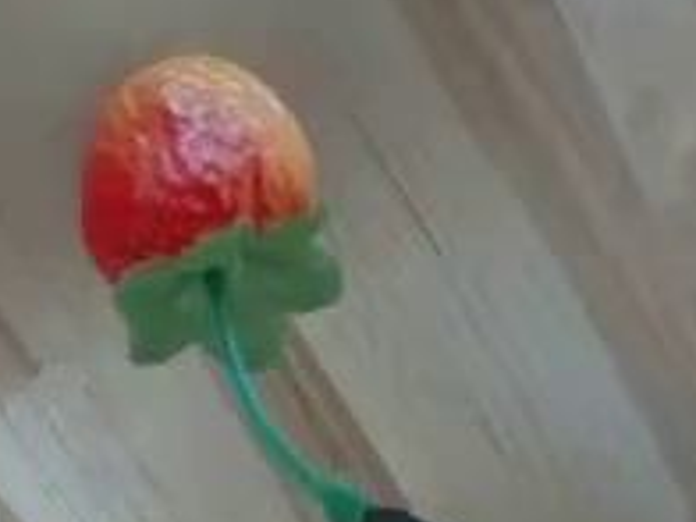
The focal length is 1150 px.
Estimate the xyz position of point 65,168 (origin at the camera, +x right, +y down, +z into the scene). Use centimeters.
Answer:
(-3.2, -1.1, 13.2)

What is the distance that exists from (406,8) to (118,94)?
34 mm

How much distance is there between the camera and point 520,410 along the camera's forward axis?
159 millimetres

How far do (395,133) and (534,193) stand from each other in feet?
0.063

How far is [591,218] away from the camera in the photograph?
6.00 inches

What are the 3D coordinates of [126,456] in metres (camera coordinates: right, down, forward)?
(-0.028, 0.025, 0.145)

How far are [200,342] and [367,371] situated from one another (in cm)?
2.3

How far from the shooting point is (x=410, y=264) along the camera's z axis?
0.148 m

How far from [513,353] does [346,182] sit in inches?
1.28

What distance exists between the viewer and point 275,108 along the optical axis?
132mm

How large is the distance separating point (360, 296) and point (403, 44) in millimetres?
30

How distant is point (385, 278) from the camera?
0.148m

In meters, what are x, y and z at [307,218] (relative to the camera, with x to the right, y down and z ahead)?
(-0.005, -0.005, 0.134)

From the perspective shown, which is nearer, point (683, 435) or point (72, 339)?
point (72, 339)

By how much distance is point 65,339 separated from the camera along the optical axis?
0.454ft

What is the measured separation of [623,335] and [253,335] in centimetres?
4.9

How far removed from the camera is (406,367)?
0.500ft

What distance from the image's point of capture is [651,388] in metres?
0.163

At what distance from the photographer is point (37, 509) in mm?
144
